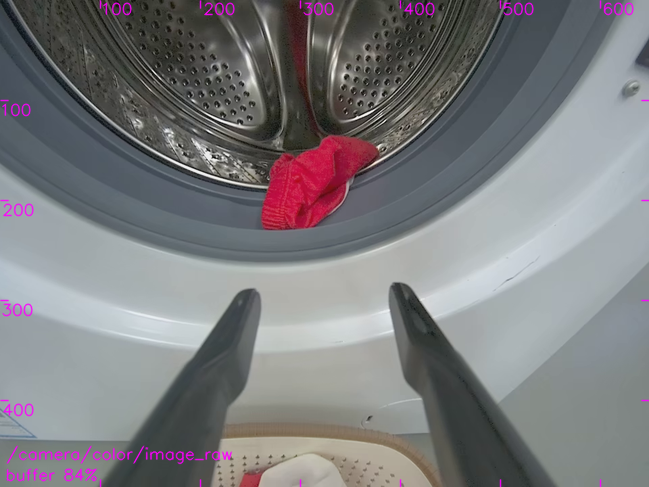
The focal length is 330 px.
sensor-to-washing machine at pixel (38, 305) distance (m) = 0.201
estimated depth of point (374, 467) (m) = 0.305
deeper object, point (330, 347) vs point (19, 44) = point (330, 347)
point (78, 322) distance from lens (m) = 0.211
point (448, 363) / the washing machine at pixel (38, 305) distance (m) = 0.241
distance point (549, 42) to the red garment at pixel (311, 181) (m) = 0.137
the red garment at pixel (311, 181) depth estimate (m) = 0.203
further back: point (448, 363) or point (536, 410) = point (536, 410)
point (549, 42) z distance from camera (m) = 0.139
